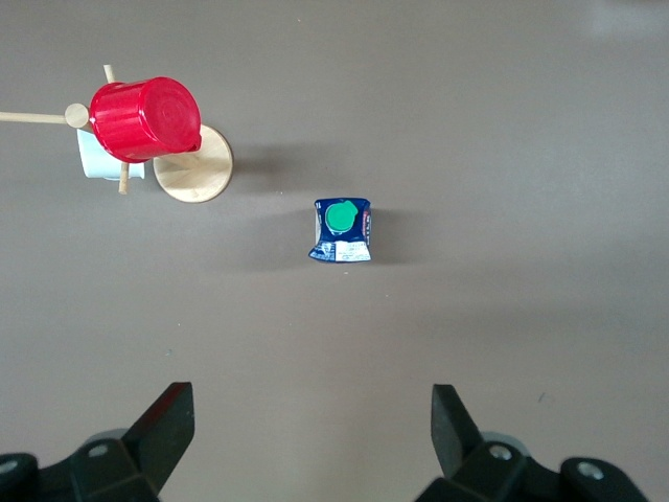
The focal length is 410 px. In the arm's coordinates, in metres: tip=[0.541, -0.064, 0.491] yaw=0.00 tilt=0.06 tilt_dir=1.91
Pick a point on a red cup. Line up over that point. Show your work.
Red cup: at (144, 119)
Where the gripper would land: (337, 282)
Gap right in the image ≈ -0.160 m
Gap up in the image ≈ 0.177 m
Image right, in the arm's axes = (cos(yaw), sin(yaw)) = (cos(0.00), sin(0.00)) = (1.000, 0.000)
Image up, in the arm's axes = (-sin(yaw), cos(yaw)) = (0.000, 1.000)
Move = gap right × image right + gap up × image up = -0.160 × (1.000, 0.000) + 0.177 × (0.000, 1.000) = (-0.160, 0.177) m
New position = tip + move = (0.541, -0.064) + (-0.160, 0.177) = (0.381, 0.113) m
Distance to move = √((-0.160)² + 0.177²) = 0.239 m
Lined up before moving (within 0.02 m)? 0.239 ≥ 0.02, so no
